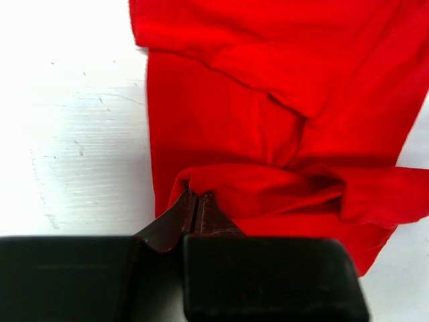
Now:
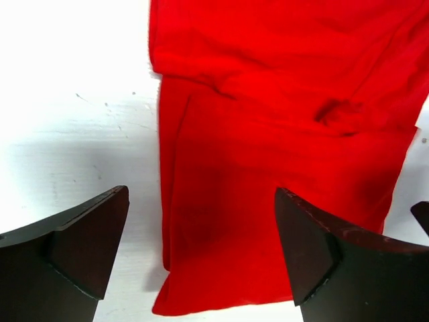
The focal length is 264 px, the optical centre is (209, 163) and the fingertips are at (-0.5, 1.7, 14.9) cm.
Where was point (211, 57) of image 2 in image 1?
[200, 28]
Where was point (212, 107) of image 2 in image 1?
[203, 84]
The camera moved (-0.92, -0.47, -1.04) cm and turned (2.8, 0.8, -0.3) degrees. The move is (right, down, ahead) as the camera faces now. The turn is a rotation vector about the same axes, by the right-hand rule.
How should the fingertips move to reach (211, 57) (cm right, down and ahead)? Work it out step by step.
Same point in image 1: (200, 28)
Lens distortion: small
With the camera's turn undone = (200, 28) rotated by (-2.8, -0.8, 0.3) degrees = (197, 44)
Shift in x = 197 − 211 = -14 px
Pixels from centre = 197 − 209 = -12 px
Depth = (focal length × move right − pixels from centre × move ahead) / shift = (264 × (-0.92) − (-12) × (-1.04)) / (-14) = (-242.88 − 12.48) / (-14) = -255.36 / (-14) = 18.2 cm
Right of the camera = (x − centre x) × depth / focal length = (211 − 209) × 18.2 / 264 = 0.1 cm
Down from the camera = (y − centre y) × depth / focal length = (57 − 163) × 18.2 / 264 = -7.3 cm
From the fingertips = (right, down, depth) − fingertips = (0.1, -7.3, 18.2) − (-0.5, 1.7, 14.9) = (0.6, -9.0, 3.3) cm
Between the fingers? no
